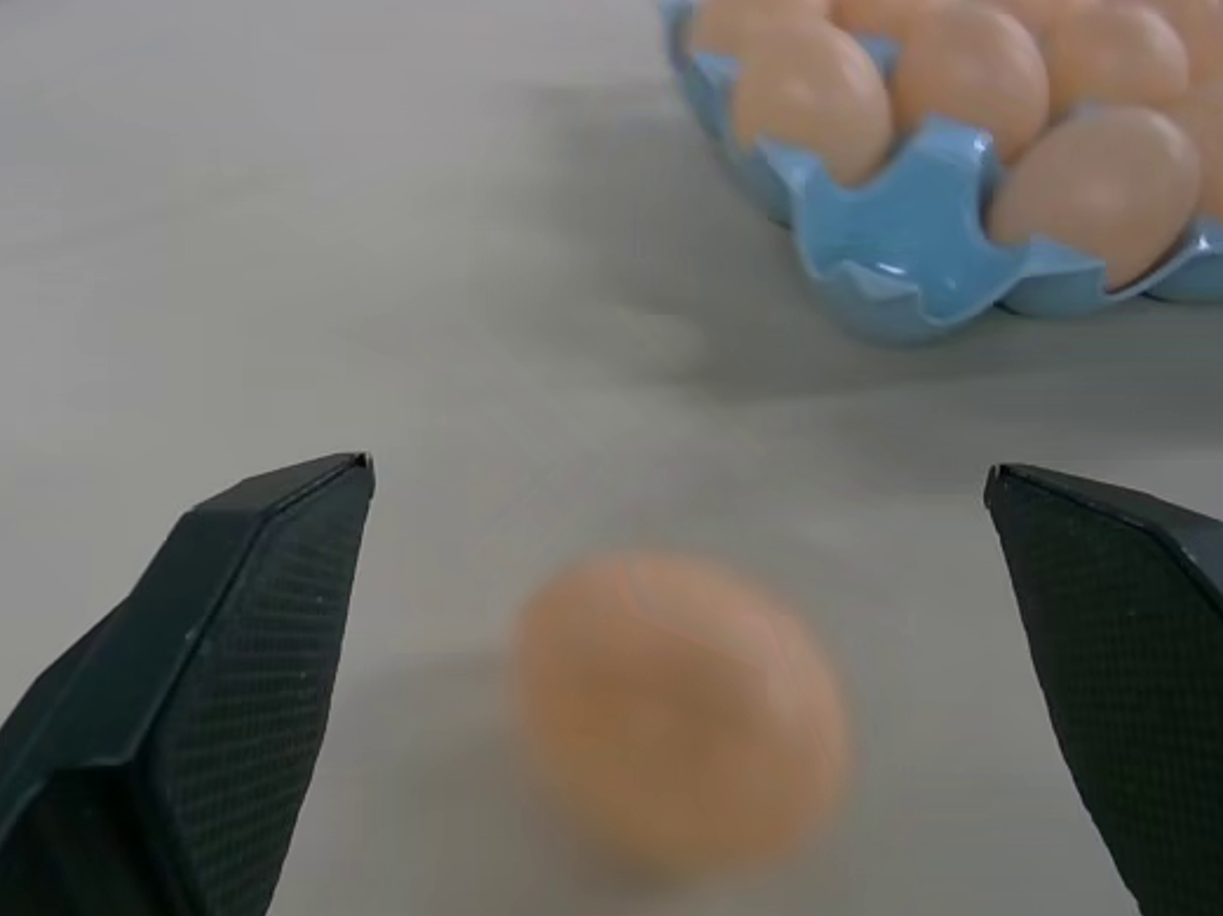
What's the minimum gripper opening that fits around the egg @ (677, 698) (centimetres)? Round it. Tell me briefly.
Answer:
The width across the egg @ (677, 698) works out to 5 centimetres.
